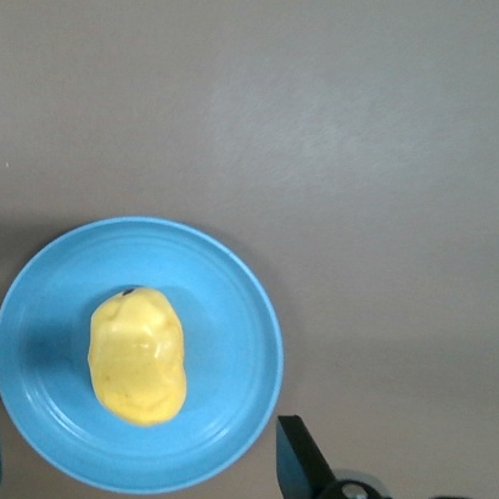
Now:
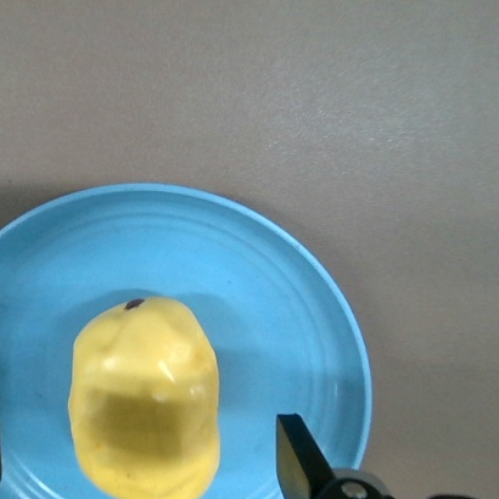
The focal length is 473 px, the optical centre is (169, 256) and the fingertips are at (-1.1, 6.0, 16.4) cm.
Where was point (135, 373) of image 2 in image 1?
[129, 332]
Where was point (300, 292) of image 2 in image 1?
[236, 284]
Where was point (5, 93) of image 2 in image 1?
[42, 156]
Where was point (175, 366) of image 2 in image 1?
[154, 327]
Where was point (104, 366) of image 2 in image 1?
[110, 329]
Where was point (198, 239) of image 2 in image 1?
[169, 250]
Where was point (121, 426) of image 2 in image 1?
[121, 365]
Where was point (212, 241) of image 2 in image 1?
[178, 252]
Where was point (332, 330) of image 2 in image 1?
[257, 308]
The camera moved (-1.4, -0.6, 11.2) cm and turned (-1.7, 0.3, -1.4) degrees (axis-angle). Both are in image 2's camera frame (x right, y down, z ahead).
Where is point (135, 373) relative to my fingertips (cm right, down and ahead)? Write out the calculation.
Same point in image 1: (129, 332)
Lens distortion: small
With the camera's turn undone = (129, 332) rotated by (1.7, -0.3, 1.4) degrees = (125, 317)
Shift in y = 317 - 373 = -56 px
Pixels from centre = 317 - 256 = 61 px
Depth = (focal length * move down - pixels from centre * move ahead) / shift = (473 * (-0.6) - 61 * 11.2) / (-56) = (-283.8 - 683.2) / (-56) = -967 / (-56) = 17.3 cm
Right of the camera = (x - centre x) * depth / focal length = (135 - 169) * 17.3 / 473 = -1.2 cm
Down from the camera = (y - centre y) * depth / focal length = (373 - 256) * 17.3 / 473 = 4.3 cm
From the fingertips = (right, down, depth) - fingertips = (-1.2, 4.3, 17.3) - (-1.1, 6.0, 16.4) = (-0.1, -1.7, 0.9) cm
Between the fingers? maybe
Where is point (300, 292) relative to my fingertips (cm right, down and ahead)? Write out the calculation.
Same point in image 1: (236, 284)
Lens distortion: small
With the camera's turn undone = (236, 284) rotated by (1.7, -0.3, 1.4) degrees = (233, 272)
Shift in x = 233 - 300 = -67 px
Pixels from centre = 233 - 169 = 64 px
Depth = (focal length * move right - pixels from centre * move ahead) / shift = (473 * (-1.4) - 64 * 11.2) / (-67) = (-662.2 - 716.8) / (-67) = -1379 / (-67) = 20.6 cm
Right of the camera = (x - centre x) * depth / focal length = (300 - 169) * 20.6 / 473 = 5.7 cm
Down from the camera = (y - centre y) * depth / focal length = (292 - 256) * 20.6 / 473 = 1.6 cm
From the fingertips = (right, down, depth) - fingertips = (5.7, 1.6, 20.6) - (-1.1, 6.0, 16.4) = (6.8, -4.4, 4.2) cm
Between the fingers? no
